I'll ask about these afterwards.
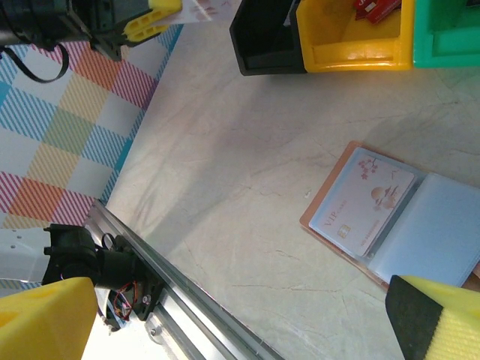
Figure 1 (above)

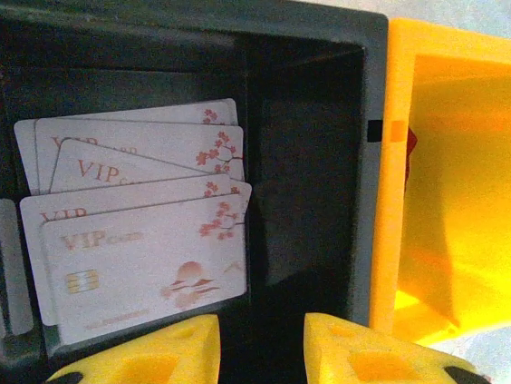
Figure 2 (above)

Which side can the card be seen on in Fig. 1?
right

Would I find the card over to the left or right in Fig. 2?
left

